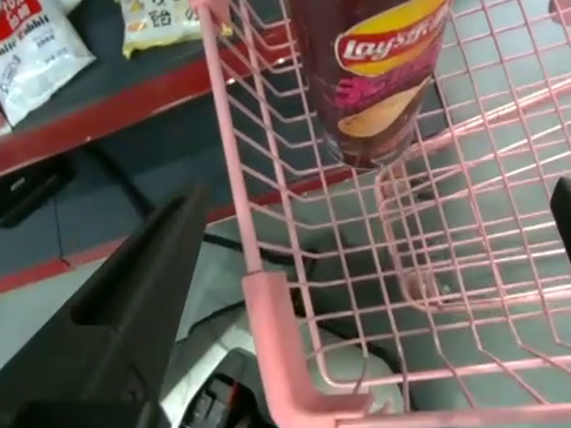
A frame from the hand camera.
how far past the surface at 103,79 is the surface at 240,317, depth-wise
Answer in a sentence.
The surface at 240,317 is farther by 222 millimetres.
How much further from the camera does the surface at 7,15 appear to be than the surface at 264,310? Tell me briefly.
355 millimetres behind.
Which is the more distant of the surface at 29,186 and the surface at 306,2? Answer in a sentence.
I'd go with the surface at 29,186.
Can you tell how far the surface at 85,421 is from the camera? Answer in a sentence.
It's 66 millimetres away.
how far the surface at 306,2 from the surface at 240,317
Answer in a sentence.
The distance is about 682 millimetres.
